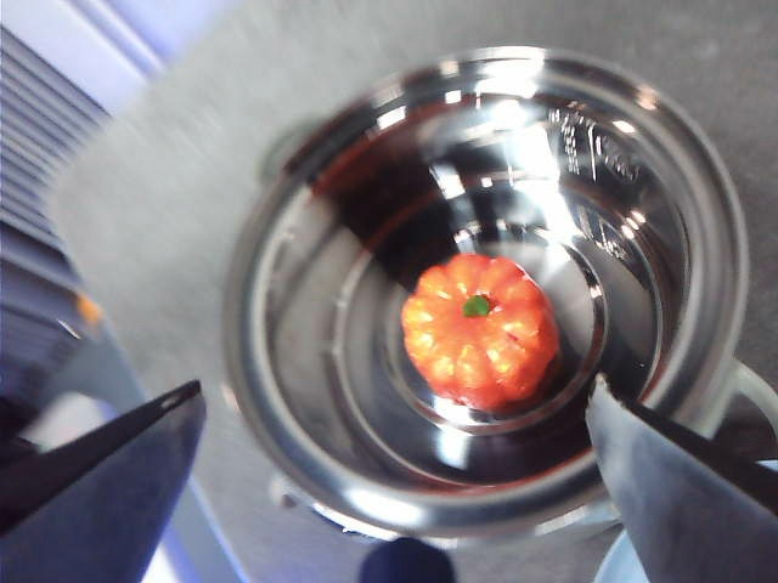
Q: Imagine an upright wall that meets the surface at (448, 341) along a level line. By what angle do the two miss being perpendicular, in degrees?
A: 9
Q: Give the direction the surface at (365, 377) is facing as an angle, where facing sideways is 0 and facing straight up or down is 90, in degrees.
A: 37
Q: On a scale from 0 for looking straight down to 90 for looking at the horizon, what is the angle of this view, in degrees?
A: 32
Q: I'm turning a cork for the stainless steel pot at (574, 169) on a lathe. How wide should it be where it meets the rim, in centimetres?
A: 21
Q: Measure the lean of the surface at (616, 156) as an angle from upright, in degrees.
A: 18
